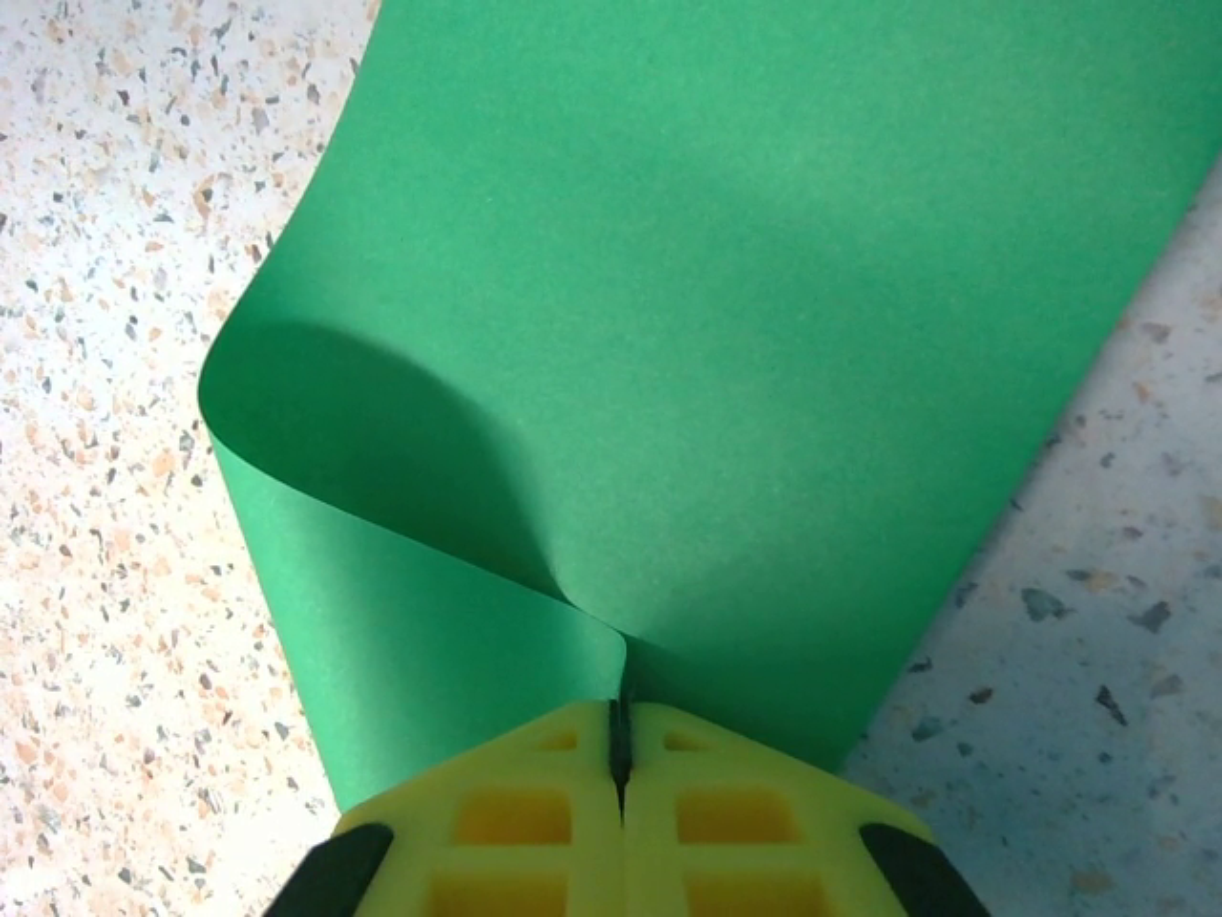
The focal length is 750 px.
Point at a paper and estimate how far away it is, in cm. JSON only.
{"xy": [764, 287], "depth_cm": 8.4}
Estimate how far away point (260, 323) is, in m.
0.106
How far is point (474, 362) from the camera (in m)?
0.096
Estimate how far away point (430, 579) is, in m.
0.091
